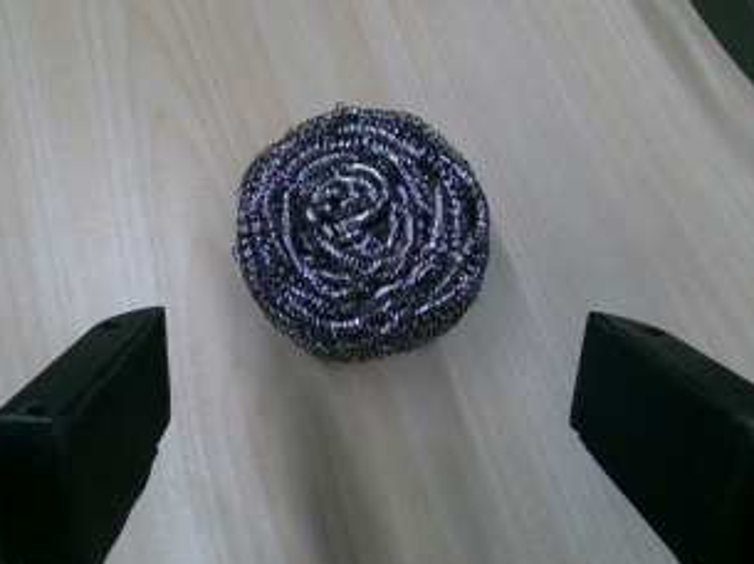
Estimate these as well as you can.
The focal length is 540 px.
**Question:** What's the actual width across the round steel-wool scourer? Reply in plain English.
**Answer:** I'd say 2.2 inches.

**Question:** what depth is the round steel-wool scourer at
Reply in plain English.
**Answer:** Depth: 4.4 inches.

